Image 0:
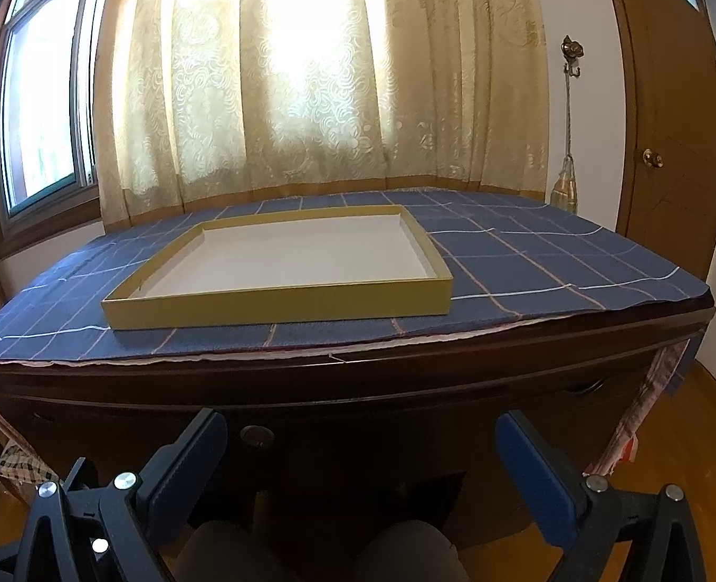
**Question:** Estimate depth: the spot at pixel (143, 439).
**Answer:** about 0.242 m

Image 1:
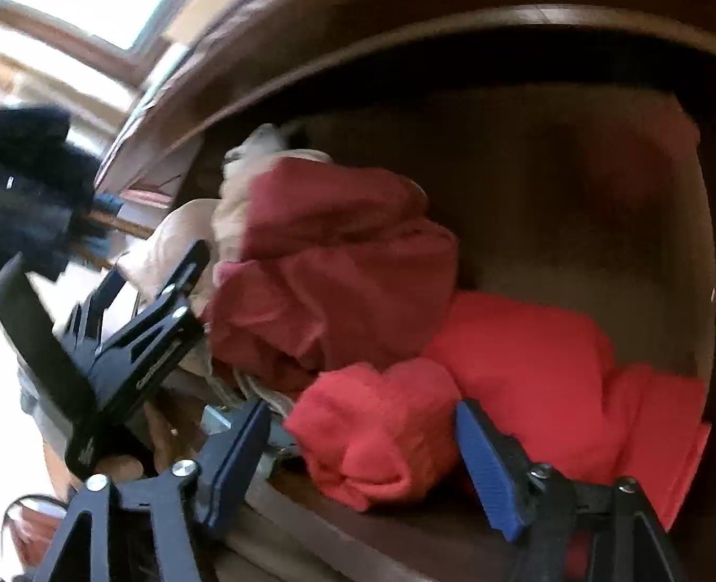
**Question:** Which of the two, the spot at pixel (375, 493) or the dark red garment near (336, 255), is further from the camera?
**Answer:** the dark red garment near (336, 255)

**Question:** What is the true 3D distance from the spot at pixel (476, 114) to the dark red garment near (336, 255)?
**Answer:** about 0.157 m

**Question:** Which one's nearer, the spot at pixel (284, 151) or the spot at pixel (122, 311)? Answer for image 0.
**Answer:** the spot at pixel (122, 311)

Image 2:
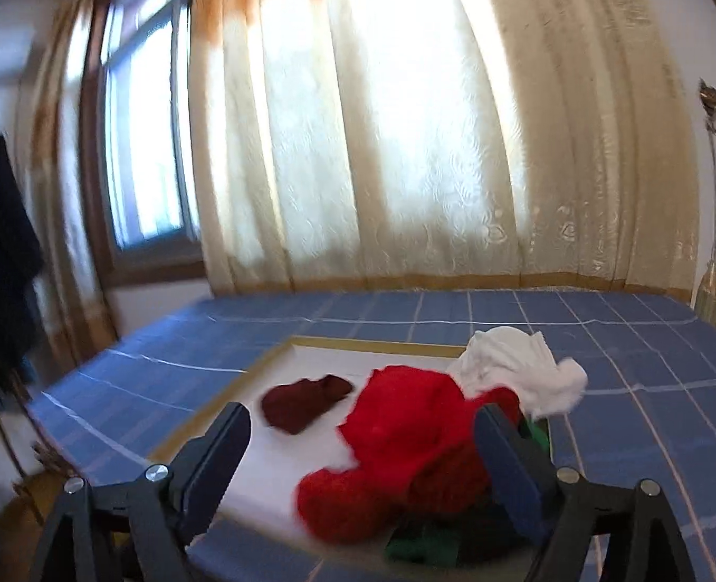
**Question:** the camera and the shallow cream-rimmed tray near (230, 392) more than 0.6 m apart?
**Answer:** no

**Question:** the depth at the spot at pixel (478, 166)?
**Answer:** about 0.506 m

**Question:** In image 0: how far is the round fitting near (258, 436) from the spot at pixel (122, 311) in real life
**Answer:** about 0.163 m

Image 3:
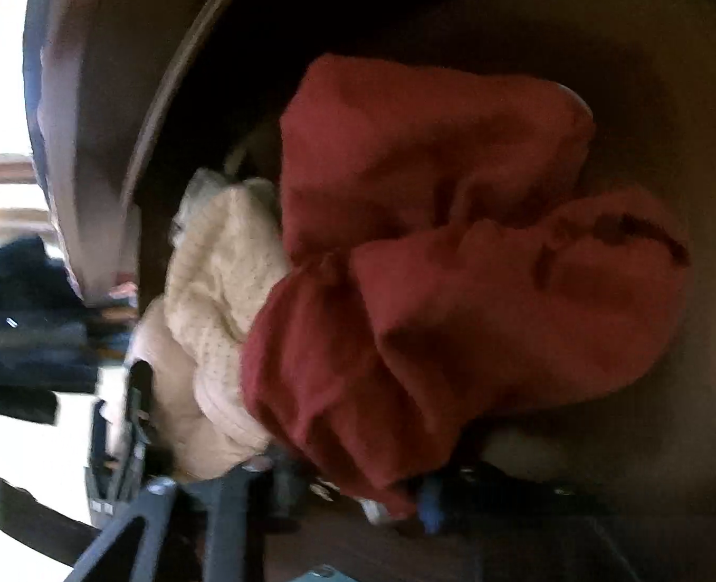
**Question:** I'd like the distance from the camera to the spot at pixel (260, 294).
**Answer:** about 0.124 m

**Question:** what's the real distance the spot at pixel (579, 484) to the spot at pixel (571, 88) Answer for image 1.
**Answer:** about 0.239 m

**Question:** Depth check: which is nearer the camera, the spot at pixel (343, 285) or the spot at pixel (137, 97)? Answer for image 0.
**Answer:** the spot at pixel (343, 285)

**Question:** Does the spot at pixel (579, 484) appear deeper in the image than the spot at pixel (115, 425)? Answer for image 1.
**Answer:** no

